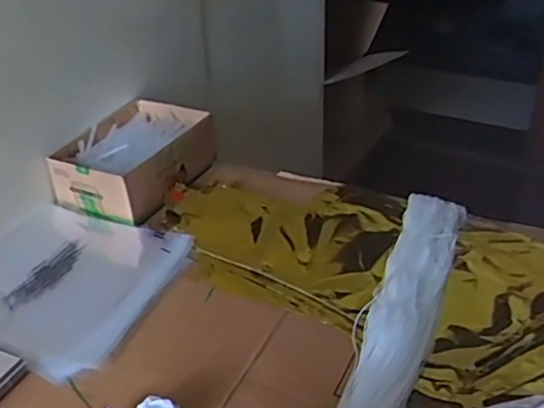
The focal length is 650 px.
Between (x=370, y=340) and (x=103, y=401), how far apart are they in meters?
0.24

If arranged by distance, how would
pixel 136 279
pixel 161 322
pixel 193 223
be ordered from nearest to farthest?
pixel 161 322 < pixel 136 279 < pixel 193 223

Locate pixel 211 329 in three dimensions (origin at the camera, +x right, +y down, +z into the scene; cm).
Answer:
(-5.8, 12.1, 61.9)

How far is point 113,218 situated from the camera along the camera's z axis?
77.1 cm

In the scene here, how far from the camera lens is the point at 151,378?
1.883 ft

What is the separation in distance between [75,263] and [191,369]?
0.20 m

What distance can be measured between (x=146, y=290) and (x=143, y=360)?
0.358 feet

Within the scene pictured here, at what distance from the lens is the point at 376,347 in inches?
22.75

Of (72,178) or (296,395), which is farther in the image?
(72,178)

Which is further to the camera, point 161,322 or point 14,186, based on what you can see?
point 14,186

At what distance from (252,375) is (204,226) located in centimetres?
23.6

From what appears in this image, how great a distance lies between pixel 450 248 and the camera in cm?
70.5

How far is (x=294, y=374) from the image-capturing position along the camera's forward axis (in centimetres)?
57.4

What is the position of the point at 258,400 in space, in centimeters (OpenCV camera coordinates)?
(-1.1, 16.7, 54.7)

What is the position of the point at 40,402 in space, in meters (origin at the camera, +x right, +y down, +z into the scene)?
(-0.201, 0.173, 0.546)

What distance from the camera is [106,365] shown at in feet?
1.88

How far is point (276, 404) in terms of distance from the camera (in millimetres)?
545

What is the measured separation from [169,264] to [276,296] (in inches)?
5.03

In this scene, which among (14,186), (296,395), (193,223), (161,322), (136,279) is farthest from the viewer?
(14,186)

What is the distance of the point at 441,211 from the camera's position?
77.2 centimetres

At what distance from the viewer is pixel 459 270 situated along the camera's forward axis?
713 mm

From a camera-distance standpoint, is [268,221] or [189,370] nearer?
[189,370]

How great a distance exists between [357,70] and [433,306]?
4.175ft
